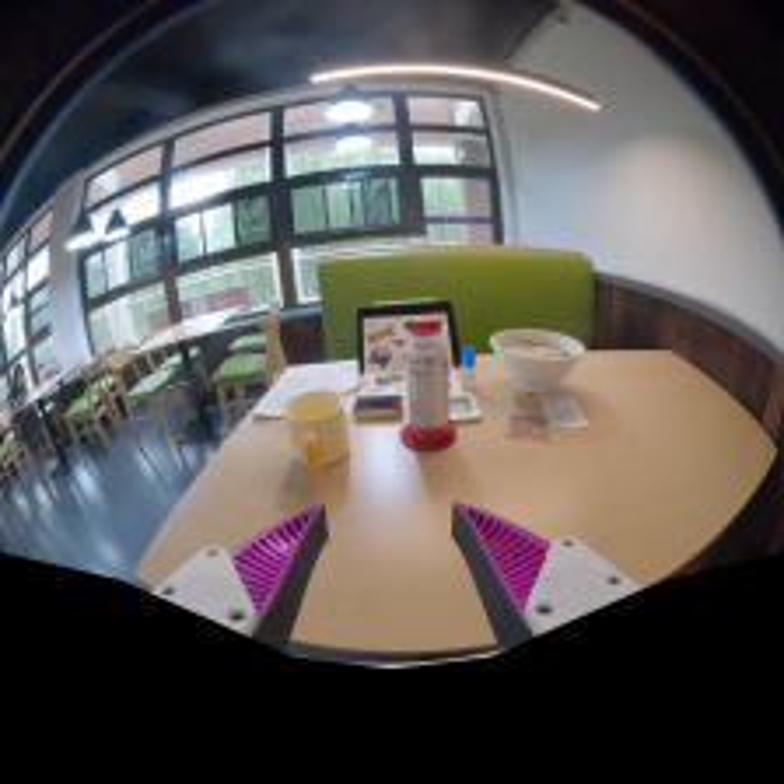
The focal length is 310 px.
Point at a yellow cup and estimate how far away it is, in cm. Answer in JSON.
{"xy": [320, 428], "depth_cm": 39.2}
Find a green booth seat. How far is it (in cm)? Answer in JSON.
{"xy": [456, 288], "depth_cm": 120.7}
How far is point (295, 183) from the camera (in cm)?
235.6
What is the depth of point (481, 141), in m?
2.235
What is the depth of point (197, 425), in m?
2.084
